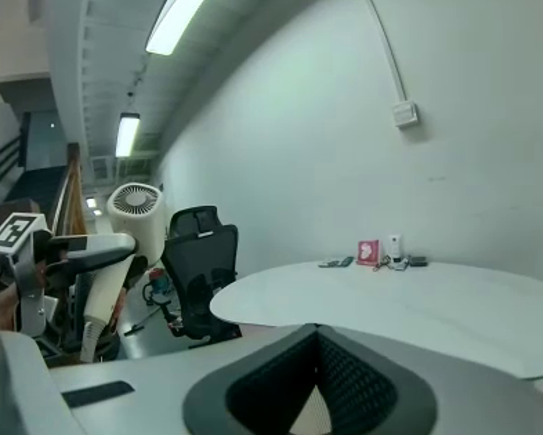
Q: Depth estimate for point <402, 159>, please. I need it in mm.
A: I'd estimate 684mm.
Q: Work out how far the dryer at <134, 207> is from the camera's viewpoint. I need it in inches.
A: The dryer at <134, 207> sits about 9.8in away.
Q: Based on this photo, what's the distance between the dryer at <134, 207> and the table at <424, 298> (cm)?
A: Around 63.5cm, point to point.
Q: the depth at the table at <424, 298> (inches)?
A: It's 16.9in away.
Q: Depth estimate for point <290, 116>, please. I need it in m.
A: About 1.107m.
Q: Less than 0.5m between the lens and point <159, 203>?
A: yes
